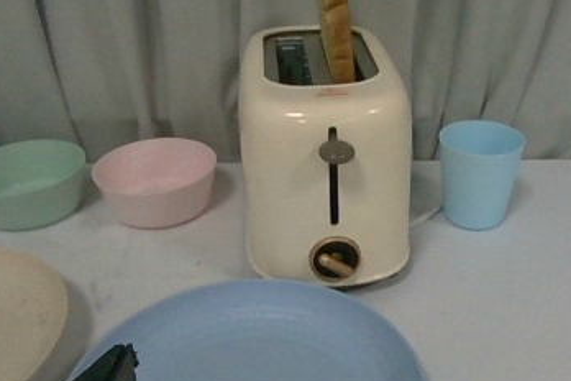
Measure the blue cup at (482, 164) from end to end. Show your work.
Real size: about 10.5 cm
Endpoints: (482, 120), (482, 229)
Apparent size = 229 - 120 = 109 px
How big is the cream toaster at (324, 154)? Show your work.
Real size: about 19.0 cm
Endpoints: (324, 56), (324, 283)
Apparent size = 283 - 56 = 227 px
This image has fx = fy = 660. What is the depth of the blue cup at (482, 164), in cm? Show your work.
Depth = focal length * real size / apparent size = 660 * 10.5 / 109 = 63.6 cm
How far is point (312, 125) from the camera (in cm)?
45.8
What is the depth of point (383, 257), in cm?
51.8
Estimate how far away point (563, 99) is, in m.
0.684
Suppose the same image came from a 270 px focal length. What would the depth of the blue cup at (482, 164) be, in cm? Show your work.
Depth = focal length * real size / apparent size = 270 * 10.5 / 109 = 26.0 cm
